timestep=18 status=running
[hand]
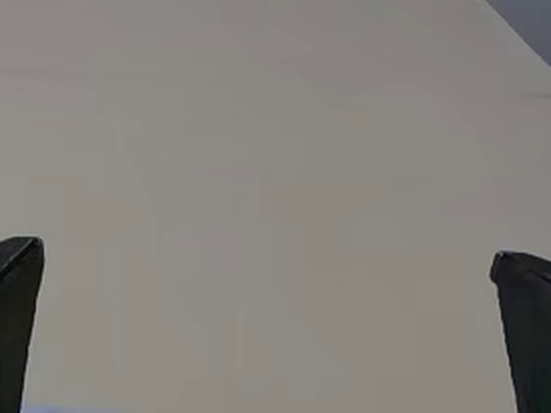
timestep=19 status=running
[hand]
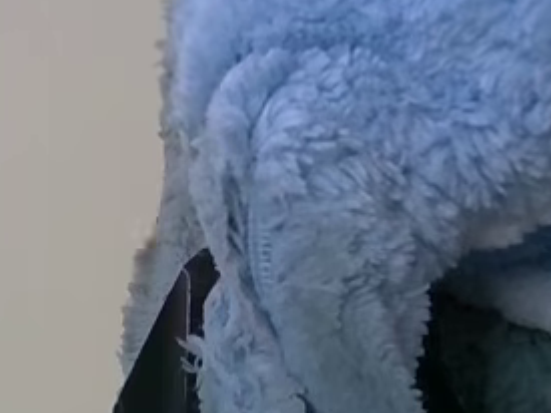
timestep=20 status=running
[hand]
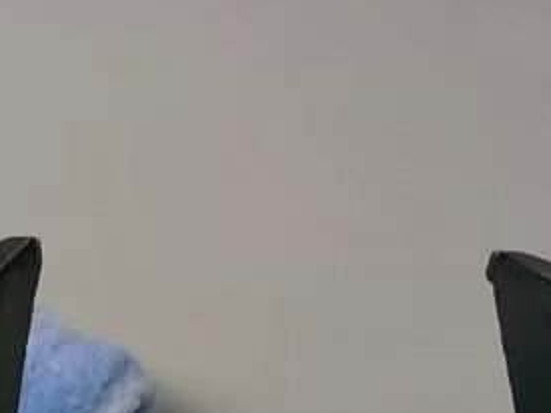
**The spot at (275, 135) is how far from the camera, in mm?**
The camera is 312 mm from the spot at (275, 135).

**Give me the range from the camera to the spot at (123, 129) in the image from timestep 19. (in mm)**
Somewhere near 152 mm.

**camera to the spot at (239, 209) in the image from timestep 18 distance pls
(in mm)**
That's 324 mm.

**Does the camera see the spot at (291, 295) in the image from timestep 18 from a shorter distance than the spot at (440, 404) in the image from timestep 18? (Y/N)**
N

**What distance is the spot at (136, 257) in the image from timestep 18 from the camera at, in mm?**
The spot at (136, 257) in the image from timestep 18 sits about 294 mm away.

